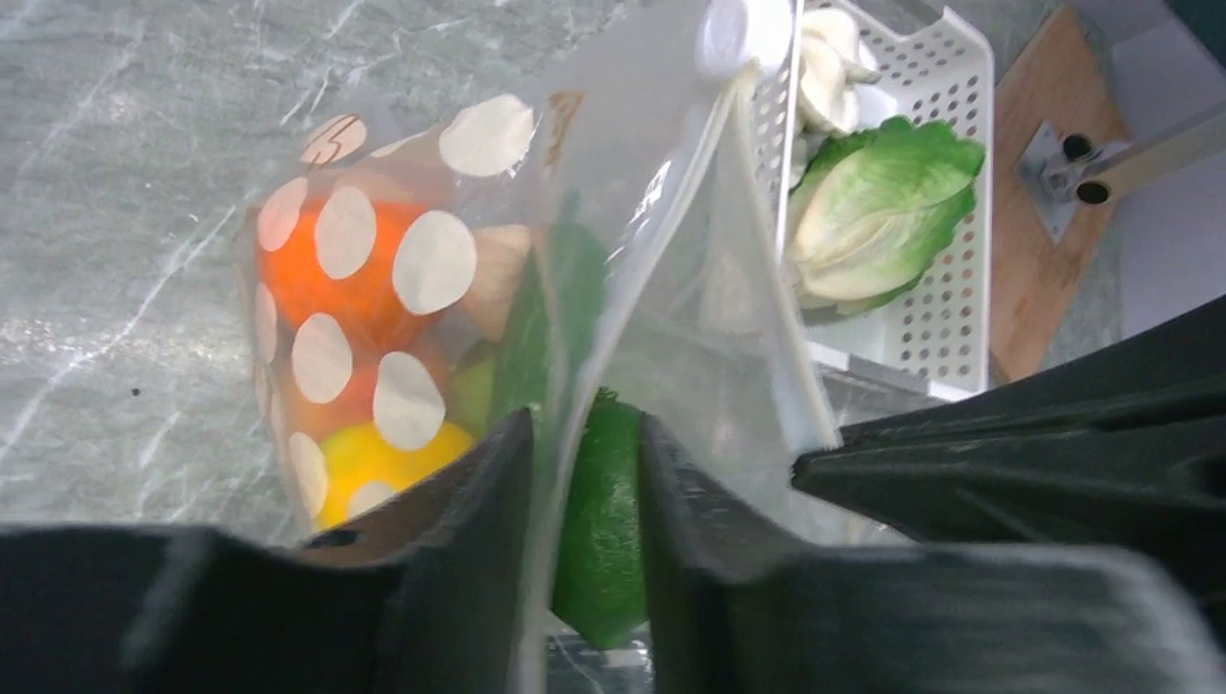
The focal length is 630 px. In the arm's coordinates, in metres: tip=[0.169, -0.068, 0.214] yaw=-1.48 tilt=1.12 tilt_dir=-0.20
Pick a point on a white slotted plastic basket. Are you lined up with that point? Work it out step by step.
White slotted plastic basket: at (908, 347)
Spot straight below the gripper: (402, 434)
Error right in the image ~ 0.380 m
Error up in the image ~ 0.075 m
Image right, in the arm's axes = (cos(yaw), sin(yaw)) = (cos(-1.48), sin(-1.48)) = (0.091, -0.996)
Image up, in the arm's axes = (-sin(yaw), cos(yaw)) = (0.996, 0.091)
Move = error right * image right + error up * image up = 0.380 * (0.091, -0.996) + 0.075 * (0.996, 0.091) = (0.109, -0.372) m
New position = tip + move = (0.169, -0.068) + (0.109, -0.372) = (0.278, -0.440) m
Distance to move = sqrt(0.109**2 + (-0.372)**2) = 0.388 m
Lined up (within 0.02 m)? 0.388 >= 0.02, so no
